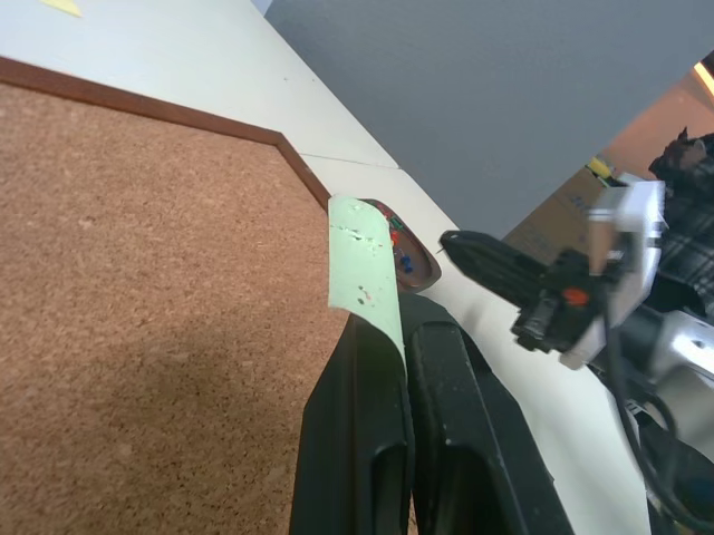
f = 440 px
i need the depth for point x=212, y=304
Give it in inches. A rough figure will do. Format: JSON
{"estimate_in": 7}
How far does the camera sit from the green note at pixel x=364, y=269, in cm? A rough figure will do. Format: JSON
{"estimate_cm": 8}
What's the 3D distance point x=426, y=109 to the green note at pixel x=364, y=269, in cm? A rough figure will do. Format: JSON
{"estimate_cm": 64}
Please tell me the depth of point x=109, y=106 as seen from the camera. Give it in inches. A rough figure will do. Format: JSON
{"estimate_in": 8}
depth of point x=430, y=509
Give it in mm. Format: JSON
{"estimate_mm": 61}
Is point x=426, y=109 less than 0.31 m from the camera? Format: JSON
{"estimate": false}
